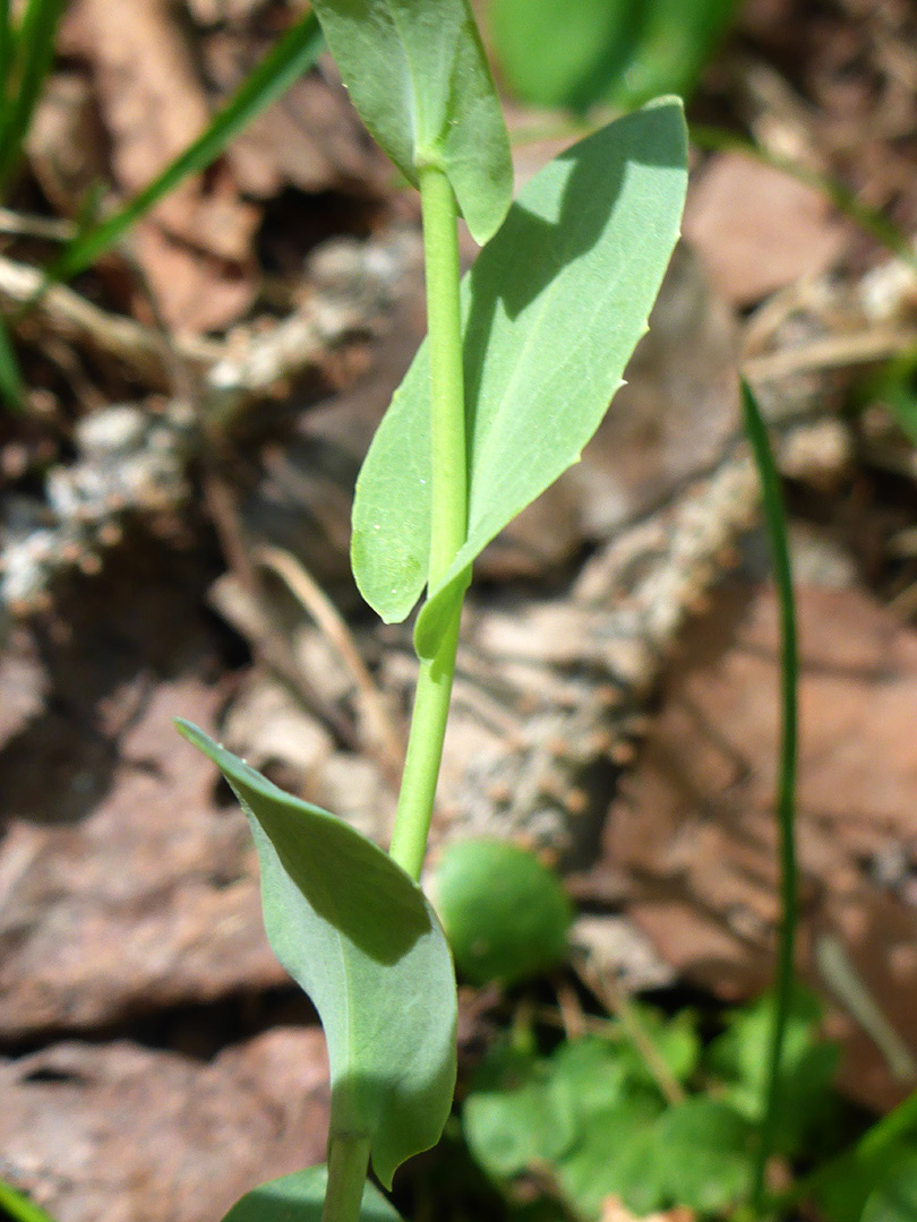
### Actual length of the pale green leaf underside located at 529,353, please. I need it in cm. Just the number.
4.1

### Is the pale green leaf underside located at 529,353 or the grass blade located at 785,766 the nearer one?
pale green leaf underside

